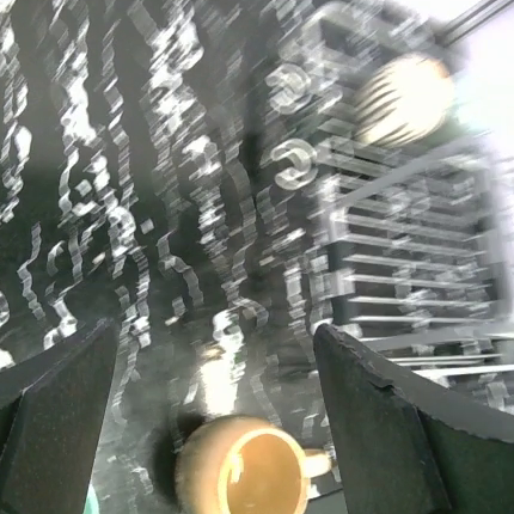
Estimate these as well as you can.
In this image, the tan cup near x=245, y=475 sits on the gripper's right.
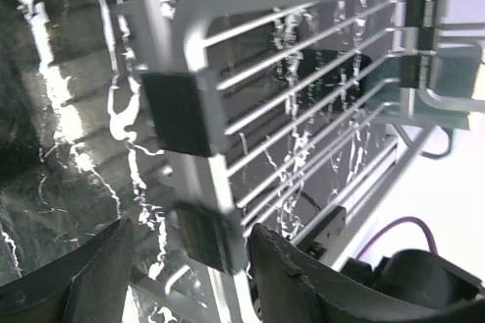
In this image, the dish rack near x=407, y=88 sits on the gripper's right.
